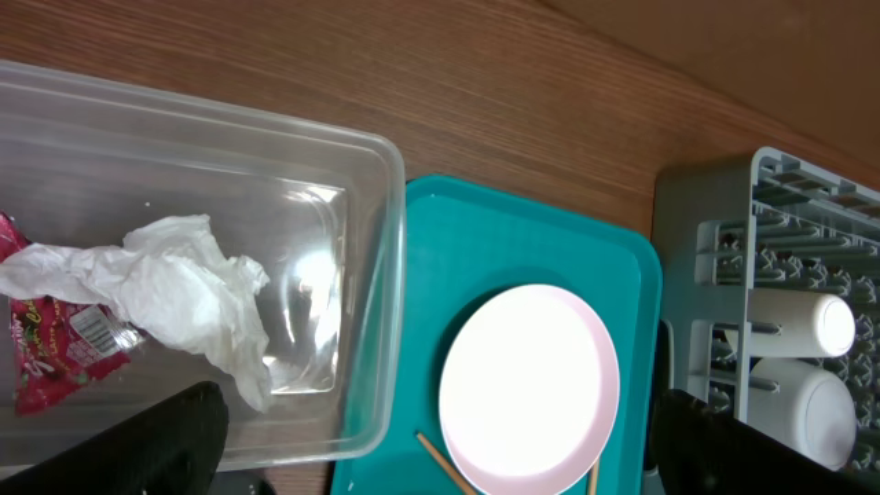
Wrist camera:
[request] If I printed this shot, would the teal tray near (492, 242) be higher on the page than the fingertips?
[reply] Yes.
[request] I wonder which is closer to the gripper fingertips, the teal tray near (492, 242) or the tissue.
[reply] Looks like the tissue.
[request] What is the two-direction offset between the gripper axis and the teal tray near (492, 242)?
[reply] Aligning the claw with the teal tray near (492, 242) in the gripper frame takes 0.05 meters to the right and 0.10 meters down.
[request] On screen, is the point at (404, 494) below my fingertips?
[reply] Yes.
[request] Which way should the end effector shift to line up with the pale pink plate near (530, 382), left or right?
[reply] Right, judging by the image.
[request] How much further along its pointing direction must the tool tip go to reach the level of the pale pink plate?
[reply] 0.24 meters more.
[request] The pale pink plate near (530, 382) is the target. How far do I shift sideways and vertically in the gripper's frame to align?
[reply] Move the gripper 0.08 meters to the right and 0.22 meters down.
